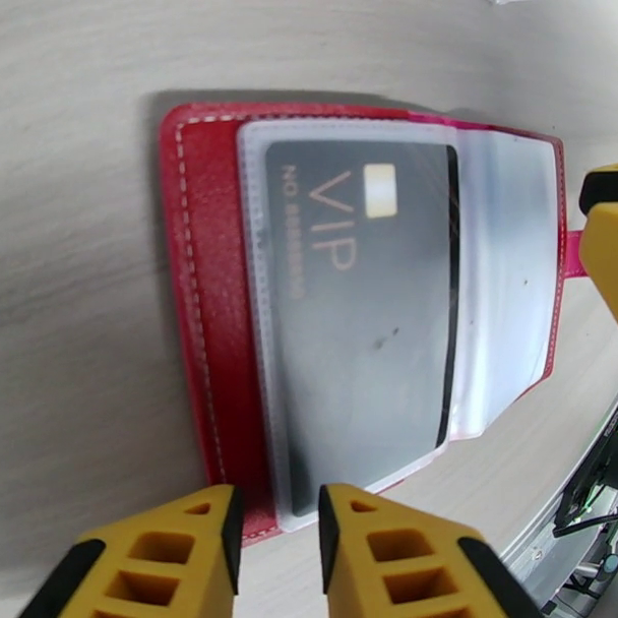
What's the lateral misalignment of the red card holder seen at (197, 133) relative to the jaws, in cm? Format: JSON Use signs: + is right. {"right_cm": -1.4}
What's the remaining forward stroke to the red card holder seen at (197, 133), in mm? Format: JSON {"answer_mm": 19}
